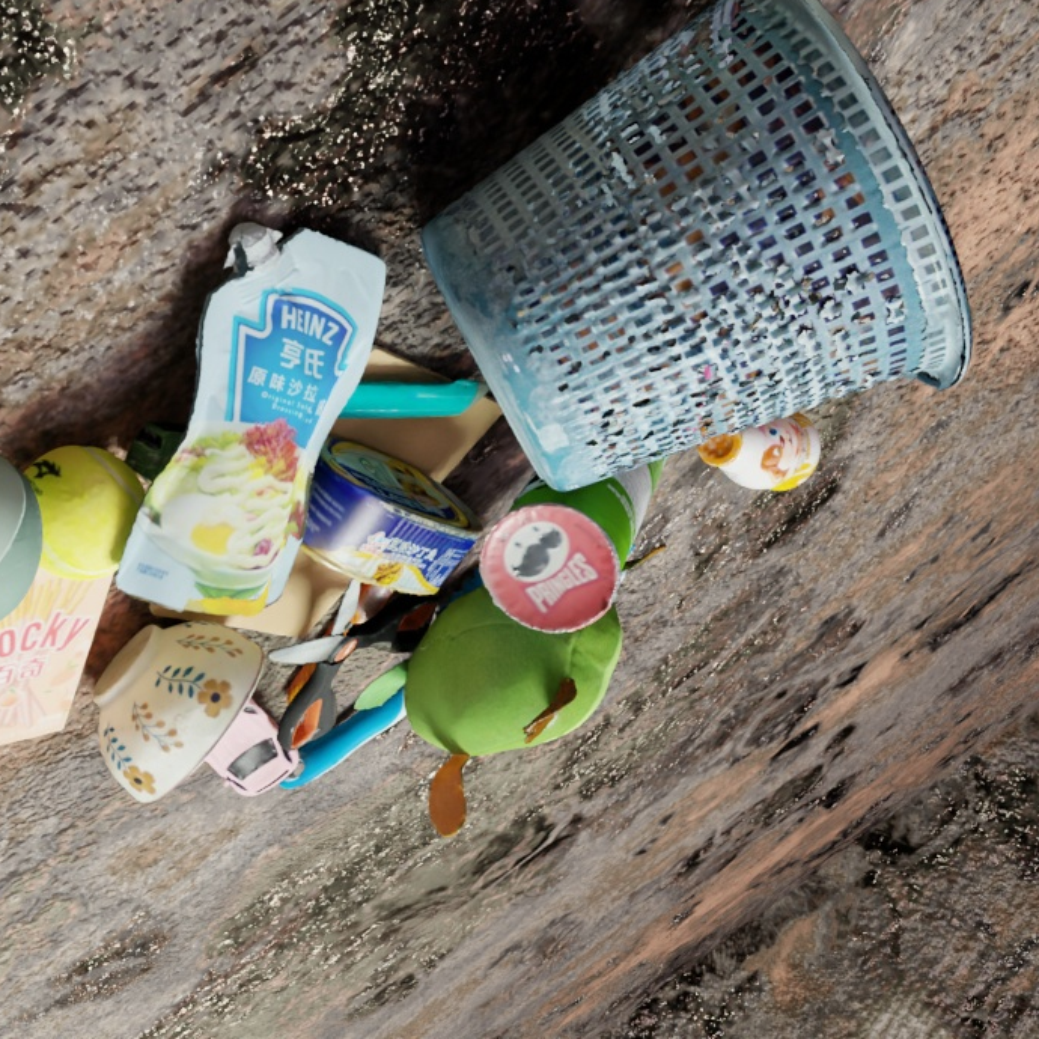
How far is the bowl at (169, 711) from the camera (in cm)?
80.4
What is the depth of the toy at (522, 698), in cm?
86.2
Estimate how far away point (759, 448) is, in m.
0.98
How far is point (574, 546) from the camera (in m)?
0.76
